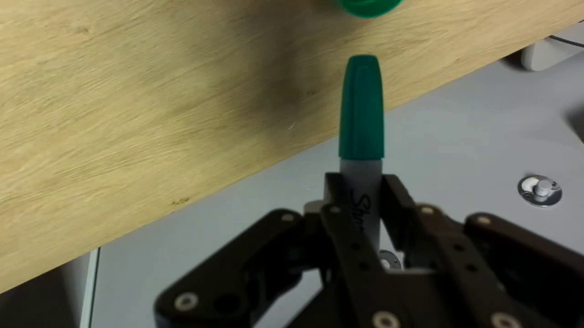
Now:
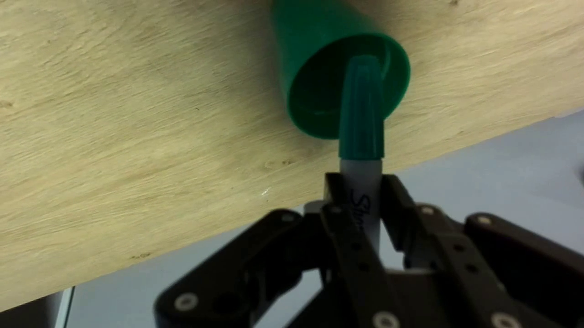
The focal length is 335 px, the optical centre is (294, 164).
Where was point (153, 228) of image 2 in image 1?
[193, 168]
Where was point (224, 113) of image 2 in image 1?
[260, 39]
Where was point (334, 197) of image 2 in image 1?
on the gripper
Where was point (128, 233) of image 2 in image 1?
[172, 173]
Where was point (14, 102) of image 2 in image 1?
[90, 28]
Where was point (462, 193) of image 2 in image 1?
[460, 143]
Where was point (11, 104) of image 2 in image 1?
[87, 29]
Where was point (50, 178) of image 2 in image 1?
[110, 110]
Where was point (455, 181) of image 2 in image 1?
[452, 133]
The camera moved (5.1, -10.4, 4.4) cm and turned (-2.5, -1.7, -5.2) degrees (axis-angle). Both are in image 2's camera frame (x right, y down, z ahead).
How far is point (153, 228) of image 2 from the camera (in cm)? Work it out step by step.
Match in image 1: (193, 168)
Lens distortion: small
Without the rotation = (193, 168) rotated by (2.5, 1.7, 5.2) degrees = (204, 145)
Disparity in y = 145 - 228 = -83 px
Pixels from centre = 145 - 164 = -19 px
Depth = (focal length * move down - pixels from centre * move ahead) / disparity = (335 * (-10.4) - (-19) * 4.4) / (-83) = (-3484 - (-83.6)) / (-83) = -3400.4 / (-83) = 41.0 cm
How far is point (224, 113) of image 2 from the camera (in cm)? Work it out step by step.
Match in image 1: (260, 39)
Lens distortion: small
Without the rotation = (260, 39) rotated by (2.5, 1.7, 5.2) degrees = (282, 20)
Disparity in y = 20 - 113 = -93 px
Pixels from centre = 20 - 164 = -144 px
Depth = (focal length * move down - pixels from centre * move ahead) / disparity = (335 * (-10.4) - (-144) * 4.4) / (-93) = (-3484 - (-633.6)) / (-93) = -2850.4 / (-93) = 30.6 cm
